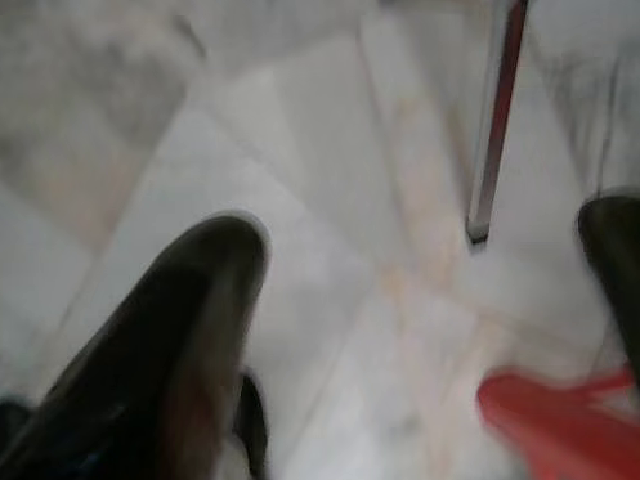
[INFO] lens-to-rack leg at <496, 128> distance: 492 mm.
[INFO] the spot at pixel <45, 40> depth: 678 mm.
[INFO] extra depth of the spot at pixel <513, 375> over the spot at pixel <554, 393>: 93 mm.
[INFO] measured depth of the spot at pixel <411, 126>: 674 mm.
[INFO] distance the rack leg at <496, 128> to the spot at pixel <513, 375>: 331 mm.
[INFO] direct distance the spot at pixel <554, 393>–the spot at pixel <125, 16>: 699 mm.
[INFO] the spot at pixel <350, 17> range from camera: 680 mm.
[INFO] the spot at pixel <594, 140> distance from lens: 688 mm.
